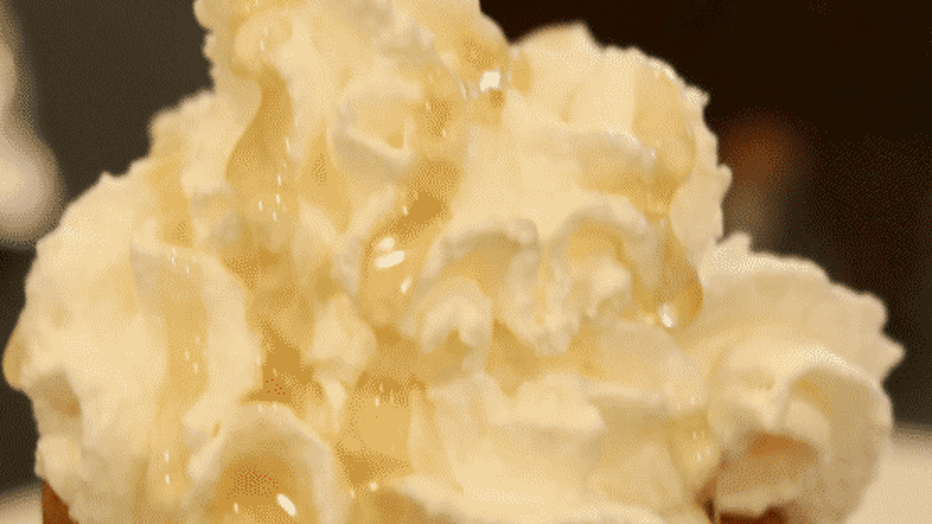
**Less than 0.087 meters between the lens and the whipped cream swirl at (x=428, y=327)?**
no

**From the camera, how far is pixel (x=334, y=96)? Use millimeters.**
184 millimeters

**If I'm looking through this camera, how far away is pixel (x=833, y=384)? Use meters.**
0.190 meters

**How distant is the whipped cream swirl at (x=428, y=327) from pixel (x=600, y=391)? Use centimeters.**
1.4 centimeters

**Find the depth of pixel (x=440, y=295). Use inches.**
7.0 inches

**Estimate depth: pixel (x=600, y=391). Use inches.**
7.1 inches

